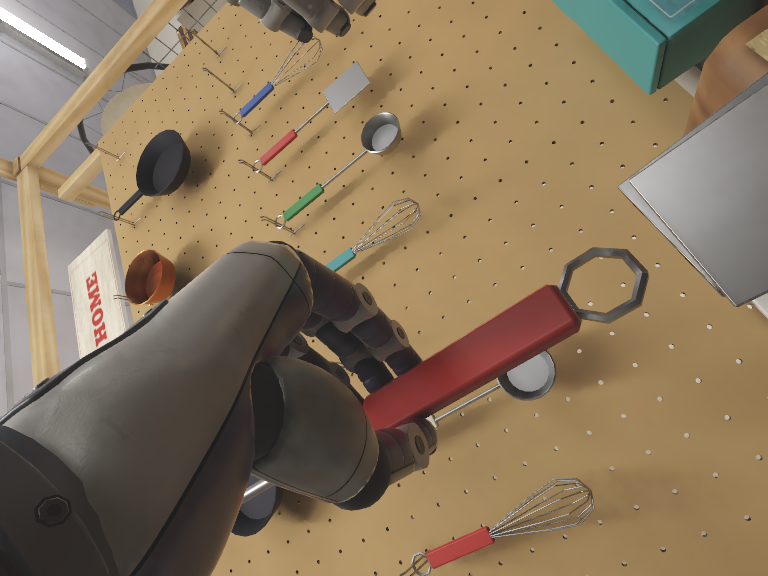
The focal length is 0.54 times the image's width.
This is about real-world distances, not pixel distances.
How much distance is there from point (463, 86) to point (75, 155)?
9.812ft

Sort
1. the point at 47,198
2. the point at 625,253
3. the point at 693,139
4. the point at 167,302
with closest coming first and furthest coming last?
the point at 167,302
the point at 625,253
the point at 693,139
the point at 47,198

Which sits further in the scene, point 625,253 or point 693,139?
point 693,139

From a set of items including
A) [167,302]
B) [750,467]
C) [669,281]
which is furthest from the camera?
[669,281]

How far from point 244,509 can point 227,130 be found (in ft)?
2.873

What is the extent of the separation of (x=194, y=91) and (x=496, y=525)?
49.84 inches

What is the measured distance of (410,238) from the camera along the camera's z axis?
77.7cm

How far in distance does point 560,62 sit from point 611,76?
3.47 inches

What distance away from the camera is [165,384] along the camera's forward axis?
0.248 feet

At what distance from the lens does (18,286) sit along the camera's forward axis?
2.000 meters

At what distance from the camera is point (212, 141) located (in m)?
1.107

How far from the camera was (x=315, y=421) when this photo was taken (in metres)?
0.098

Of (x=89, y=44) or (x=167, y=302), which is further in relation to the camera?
(x=89, y=44)

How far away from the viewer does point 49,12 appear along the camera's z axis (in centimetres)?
345.7

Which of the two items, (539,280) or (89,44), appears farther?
(89,44)

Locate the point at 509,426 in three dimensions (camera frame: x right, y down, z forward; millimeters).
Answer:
(187, 206, 633)

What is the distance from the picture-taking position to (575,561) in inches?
22.13

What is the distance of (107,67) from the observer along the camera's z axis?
1590mm

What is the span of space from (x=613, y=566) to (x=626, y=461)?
0.131 metres

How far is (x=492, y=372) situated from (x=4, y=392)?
2243 mm

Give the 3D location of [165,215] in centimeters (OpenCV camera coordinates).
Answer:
(-58.3, -19.3, 113.6)

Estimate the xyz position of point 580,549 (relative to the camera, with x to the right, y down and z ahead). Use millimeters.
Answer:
(259, 345, 562)

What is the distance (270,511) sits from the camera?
29.17 inches
